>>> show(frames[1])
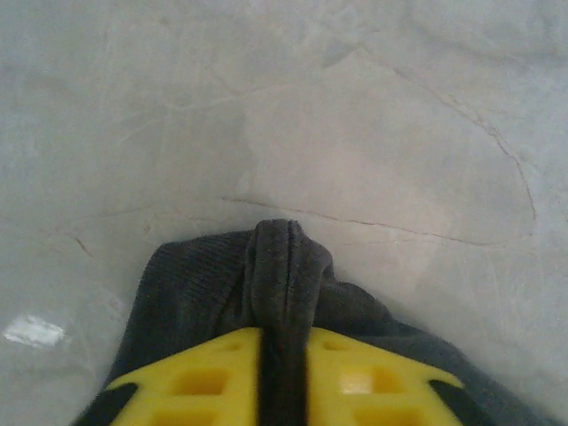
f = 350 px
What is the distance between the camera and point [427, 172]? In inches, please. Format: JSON {"value_in": 4.6}
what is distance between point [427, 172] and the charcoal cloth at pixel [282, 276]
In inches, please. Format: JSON {"value_in": 2.5}
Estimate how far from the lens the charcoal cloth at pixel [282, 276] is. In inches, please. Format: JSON {"value_in": 3.4}
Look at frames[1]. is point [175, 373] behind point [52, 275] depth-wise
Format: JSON {"value": false}
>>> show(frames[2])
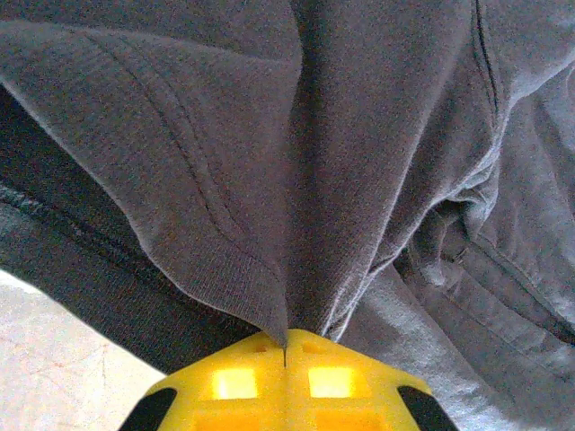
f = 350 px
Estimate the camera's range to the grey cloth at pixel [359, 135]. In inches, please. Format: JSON {"value_in": 4.1}
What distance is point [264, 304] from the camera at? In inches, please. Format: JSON {"value_in": 3.4}
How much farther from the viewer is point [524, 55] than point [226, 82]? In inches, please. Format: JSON {"value_in": 1.6}
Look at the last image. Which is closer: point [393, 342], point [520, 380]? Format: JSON {"value": "point [393, 342]"}
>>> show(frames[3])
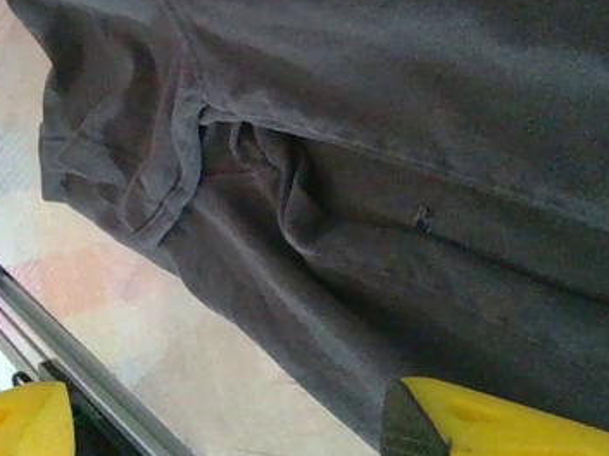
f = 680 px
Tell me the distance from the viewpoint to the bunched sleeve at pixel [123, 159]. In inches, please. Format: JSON {"value_in": 14.3}
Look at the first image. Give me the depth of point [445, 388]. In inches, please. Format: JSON {"value_in": 2.4}
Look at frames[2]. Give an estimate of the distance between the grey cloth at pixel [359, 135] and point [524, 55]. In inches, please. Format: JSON {"value_in": 3.0}
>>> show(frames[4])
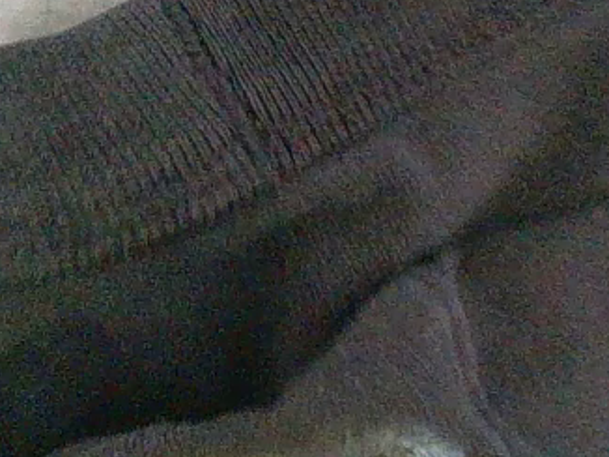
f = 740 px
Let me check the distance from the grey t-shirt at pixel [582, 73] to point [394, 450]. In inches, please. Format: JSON {"value_in": 2.2}
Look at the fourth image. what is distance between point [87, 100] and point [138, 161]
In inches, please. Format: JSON {"value_in": 0.4}
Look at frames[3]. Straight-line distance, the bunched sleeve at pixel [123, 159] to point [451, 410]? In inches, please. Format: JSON {"value_in": 12.1}
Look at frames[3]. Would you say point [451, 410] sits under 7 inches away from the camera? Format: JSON {"value": true}
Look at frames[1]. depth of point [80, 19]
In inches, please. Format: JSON {"value_in": 3.3}
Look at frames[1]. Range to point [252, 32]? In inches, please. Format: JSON {"value_in": 3.7}
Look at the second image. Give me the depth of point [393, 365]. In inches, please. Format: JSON {"value_in": 6.3}
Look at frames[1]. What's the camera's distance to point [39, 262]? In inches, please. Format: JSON {"value_in": 3.7}
